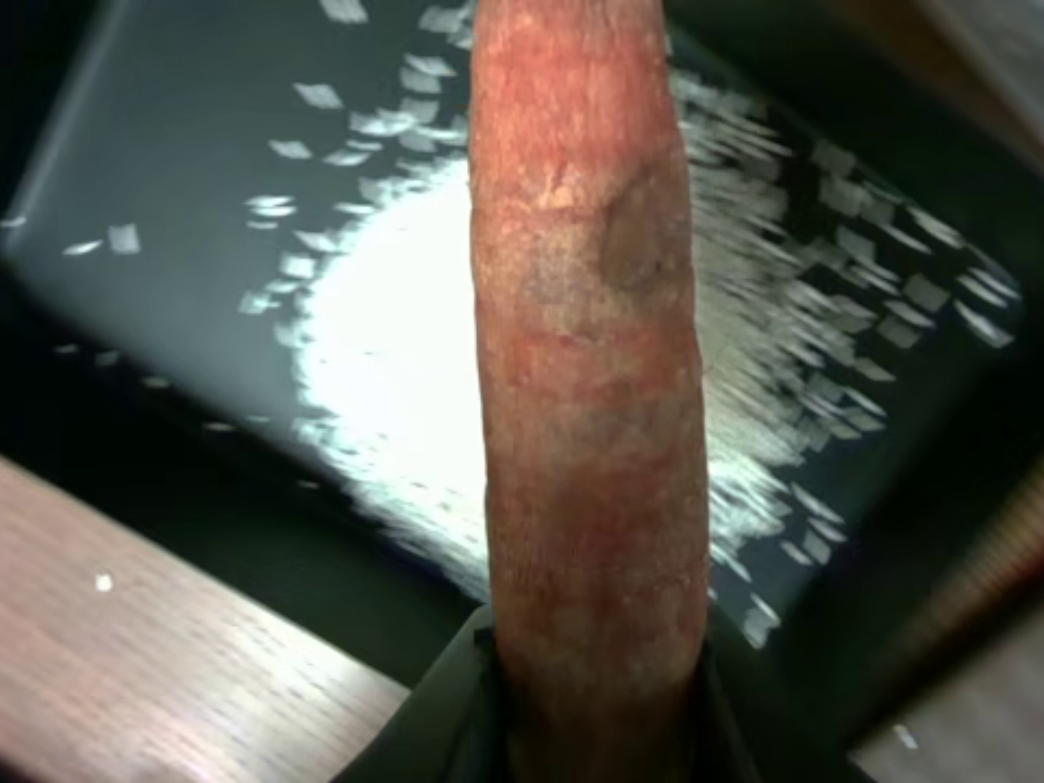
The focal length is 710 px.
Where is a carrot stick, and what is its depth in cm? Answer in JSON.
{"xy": [579, 181], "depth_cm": 4.8}
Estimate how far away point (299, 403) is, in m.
0.205
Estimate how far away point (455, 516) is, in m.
0.212
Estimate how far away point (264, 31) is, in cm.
18.1
